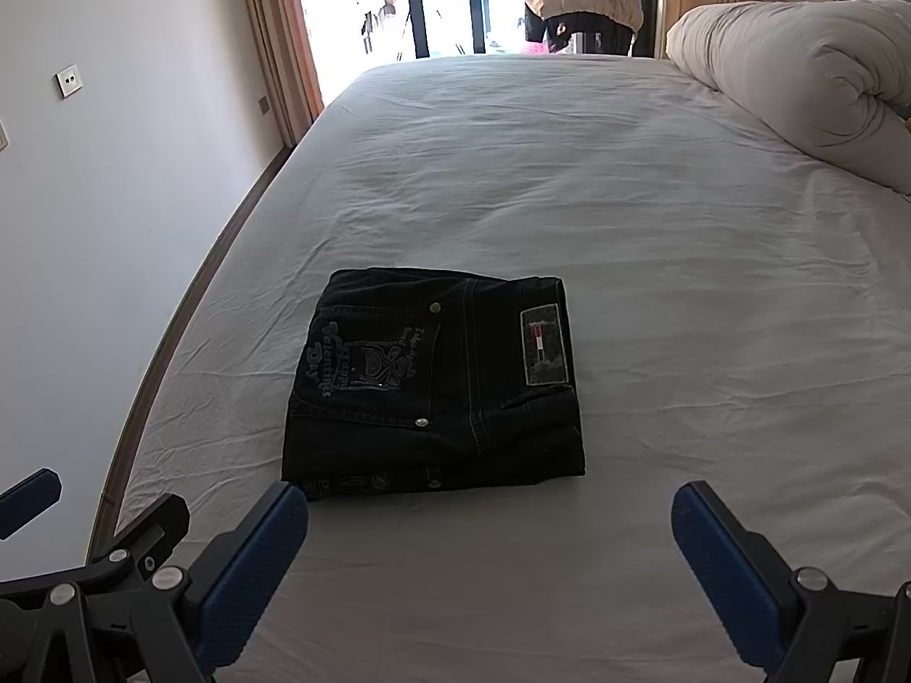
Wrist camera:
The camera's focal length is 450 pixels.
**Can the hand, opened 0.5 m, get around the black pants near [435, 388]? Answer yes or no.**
yes

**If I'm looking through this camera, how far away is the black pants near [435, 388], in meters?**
0.392 m

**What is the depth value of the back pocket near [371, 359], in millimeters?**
413 mm

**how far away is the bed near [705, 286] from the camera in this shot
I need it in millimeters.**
497 mm

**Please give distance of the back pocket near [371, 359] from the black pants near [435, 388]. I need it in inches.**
2.8 in

